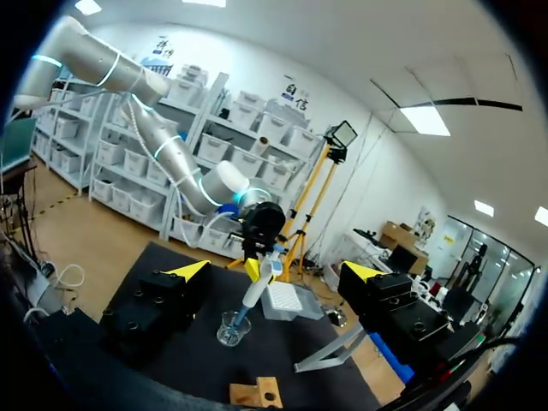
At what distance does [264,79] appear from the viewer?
1.890 m

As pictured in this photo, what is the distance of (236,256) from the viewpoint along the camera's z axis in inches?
76.07

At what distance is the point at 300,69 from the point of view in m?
1.936

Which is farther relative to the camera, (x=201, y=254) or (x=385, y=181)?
(x=385, y=181)

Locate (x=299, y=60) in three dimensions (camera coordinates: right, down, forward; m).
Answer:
(0.286, -1.837, 1.846)

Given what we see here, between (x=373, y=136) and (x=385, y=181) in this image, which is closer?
(x=373, y=136)

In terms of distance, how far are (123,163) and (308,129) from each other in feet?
7.578

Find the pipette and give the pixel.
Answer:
[258,290]

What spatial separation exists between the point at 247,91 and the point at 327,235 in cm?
234.3

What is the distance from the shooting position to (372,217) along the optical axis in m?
2.832

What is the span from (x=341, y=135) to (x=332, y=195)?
44.12 inches

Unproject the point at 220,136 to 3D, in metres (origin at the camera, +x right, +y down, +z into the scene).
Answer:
(-0.638, -0.711, 1.870)

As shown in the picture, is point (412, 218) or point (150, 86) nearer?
point (150, 86)

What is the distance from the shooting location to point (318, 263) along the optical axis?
9.050 feet

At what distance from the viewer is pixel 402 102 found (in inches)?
63.49

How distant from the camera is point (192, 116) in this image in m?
1.769

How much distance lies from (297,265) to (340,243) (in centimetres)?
80.2

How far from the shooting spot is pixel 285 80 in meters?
1.946
